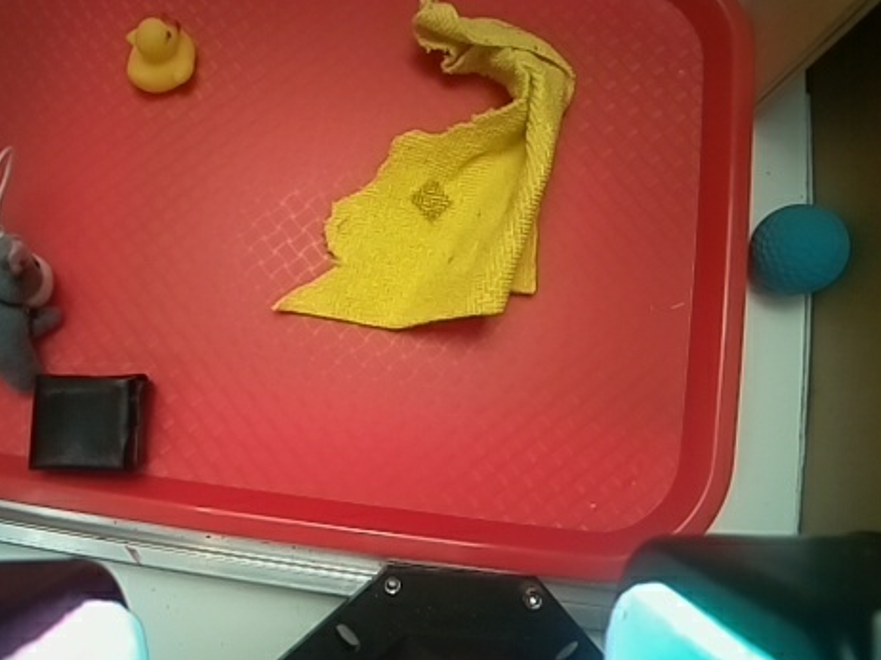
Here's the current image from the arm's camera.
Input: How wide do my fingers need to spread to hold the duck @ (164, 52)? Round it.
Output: I'd put it at 0.03 m.
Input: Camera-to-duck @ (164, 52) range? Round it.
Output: Estimated at 0.30 m.
